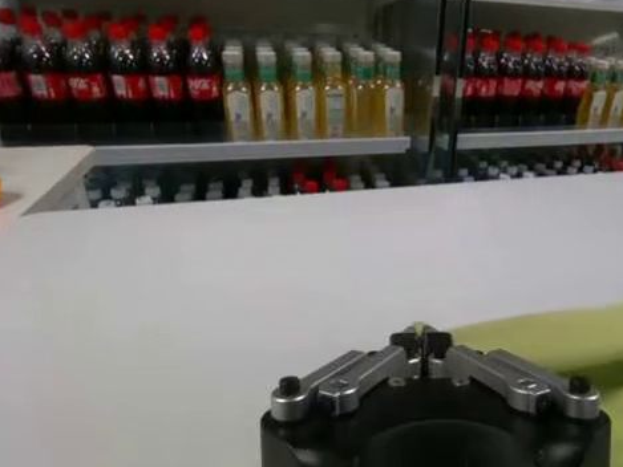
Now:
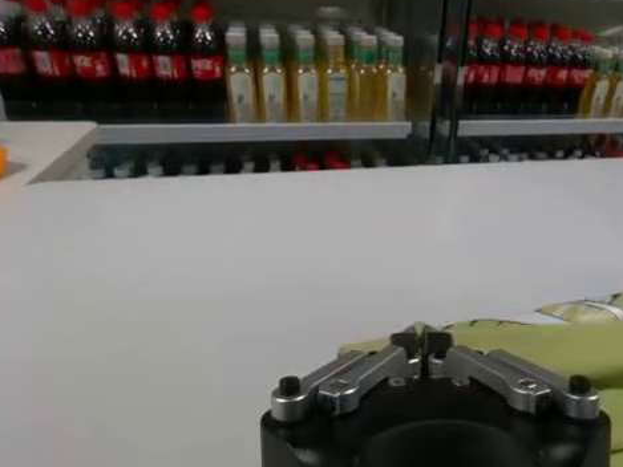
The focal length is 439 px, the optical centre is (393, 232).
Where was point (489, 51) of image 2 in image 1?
[486, 64]
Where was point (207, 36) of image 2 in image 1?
[204, 55]
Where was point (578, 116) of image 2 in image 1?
[576, 126]
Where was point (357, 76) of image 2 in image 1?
[355, 92]
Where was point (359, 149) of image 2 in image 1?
[357, 164]
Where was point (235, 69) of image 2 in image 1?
[232, 88]
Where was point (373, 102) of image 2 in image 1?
[371, 118]
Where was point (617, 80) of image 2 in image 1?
[614, 90]
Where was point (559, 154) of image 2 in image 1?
[558, 165]
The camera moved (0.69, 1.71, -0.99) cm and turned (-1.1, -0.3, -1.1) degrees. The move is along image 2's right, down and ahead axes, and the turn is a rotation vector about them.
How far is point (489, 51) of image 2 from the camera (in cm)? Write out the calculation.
Match in image 1: (486, 64)
Lens distortion: small
Corrected for the turn = (486, 64) rotated by (1.1, 0.3, 1.1) degrees = (492, 56)
Shift in y = 56 - 51 = 5 px, too small to triangulate
Depth by eye ~ 111.1 cm
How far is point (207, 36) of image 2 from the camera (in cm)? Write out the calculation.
Match in image 1: (204, 55)
Lens distortion: small
Corrected for the turn = (204, 55) rotated by (1.1, 0.3, 1.1) degrees = (209, 42)
Shift in y = 42 - 36 = 6 px, too small to triangulate
Depth by eye ~ 90.5 cm
